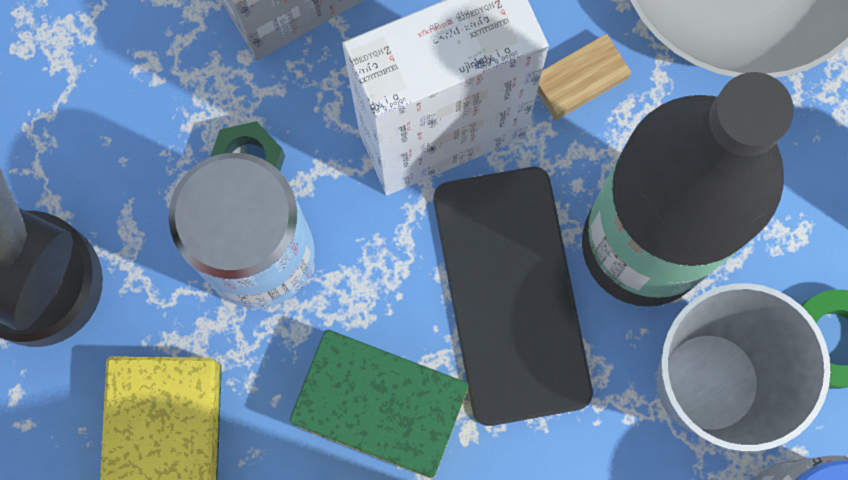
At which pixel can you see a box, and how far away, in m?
(444, 85), 0.710 m

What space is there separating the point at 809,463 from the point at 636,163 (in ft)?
0.657

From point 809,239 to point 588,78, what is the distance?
0.161m

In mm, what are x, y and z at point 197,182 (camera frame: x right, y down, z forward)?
(-116, -29, 763)

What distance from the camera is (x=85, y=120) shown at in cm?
89.5

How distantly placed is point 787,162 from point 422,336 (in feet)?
0.790

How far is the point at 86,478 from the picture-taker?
857 mm

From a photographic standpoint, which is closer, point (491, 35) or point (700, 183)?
point (700, 183)

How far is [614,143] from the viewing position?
2.922 ft

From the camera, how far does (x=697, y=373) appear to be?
862 mm

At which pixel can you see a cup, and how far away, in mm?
(744,368), 863 mm

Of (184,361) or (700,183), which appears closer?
(700,183)

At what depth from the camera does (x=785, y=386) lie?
32.05 inches

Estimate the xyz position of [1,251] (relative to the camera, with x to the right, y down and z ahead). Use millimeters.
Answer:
(-206, 6, 729)

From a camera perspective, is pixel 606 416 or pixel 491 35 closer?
pixel 491 35

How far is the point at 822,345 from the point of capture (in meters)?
0.764

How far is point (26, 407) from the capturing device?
86.5 cm

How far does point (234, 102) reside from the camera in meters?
0.896
